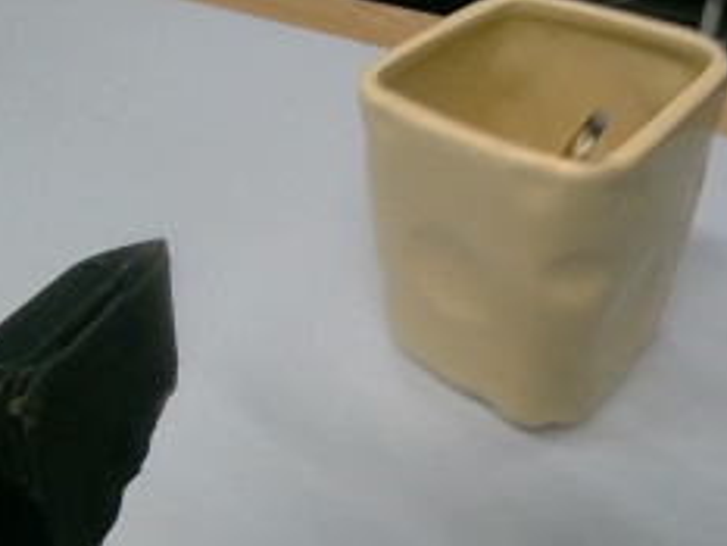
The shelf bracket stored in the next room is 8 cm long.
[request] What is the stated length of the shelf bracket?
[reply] The shelf bracket is stated to be 8 cm long.
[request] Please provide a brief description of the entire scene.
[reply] A cream-coloured, square-shaped container with rounded corners stands on a pale surface, and the tip of a thin object is visible within it. A dark gripper finger enters the view from the left. A strip of light brown material is visible along the top edge.
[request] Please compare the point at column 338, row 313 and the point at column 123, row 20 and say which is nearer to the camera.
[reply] The point at column 338, row 313 is closer.
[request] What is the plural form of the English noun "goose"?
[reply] The plural form of "goose" is "geese".
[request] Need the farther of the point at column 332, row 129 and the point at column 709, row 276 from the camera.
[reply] That's the point at column 332, row 129.
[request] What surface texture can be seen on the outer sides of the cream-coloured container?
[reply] Smooth with shallow, rounded dents
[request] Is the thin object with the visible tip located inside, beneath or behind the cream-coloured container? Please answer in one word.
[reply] Inside
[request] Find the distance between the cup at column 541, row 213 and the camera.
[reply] 0.157 meters.
